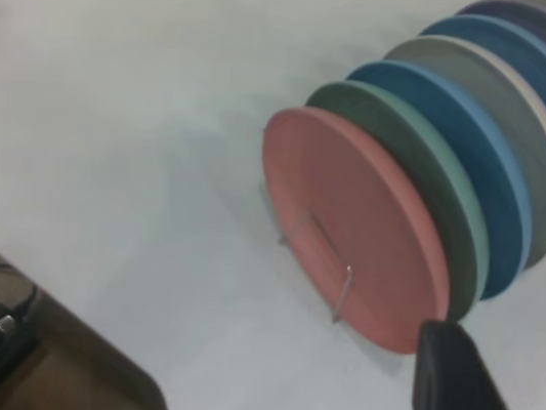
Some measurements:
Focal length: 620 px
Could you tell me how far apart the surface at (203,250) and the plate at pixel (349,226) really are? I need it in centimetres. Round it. About 15 centimetres, straight-line.
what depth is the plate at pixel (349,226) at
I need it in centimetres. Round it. About 46 centimetres.
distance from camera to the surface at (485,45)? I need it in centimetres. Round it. Roughly 45 centimetres.
